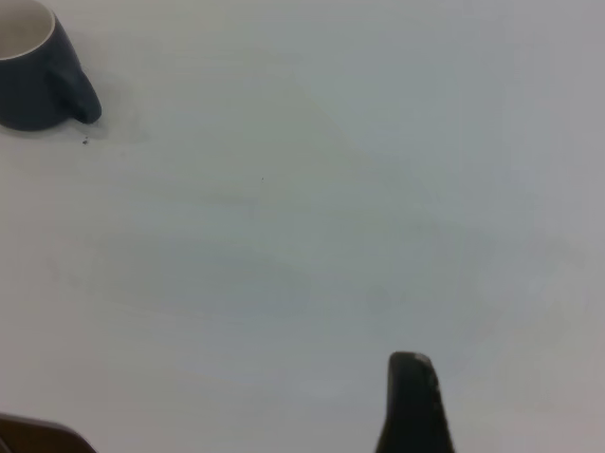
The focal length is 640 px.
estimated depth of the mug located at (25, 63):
20.3 in
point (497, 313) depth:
20.2 in
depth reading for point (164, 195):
21.8 in
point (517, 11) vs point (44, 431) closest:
point (44, 431)
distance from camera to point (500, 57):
26.0 in
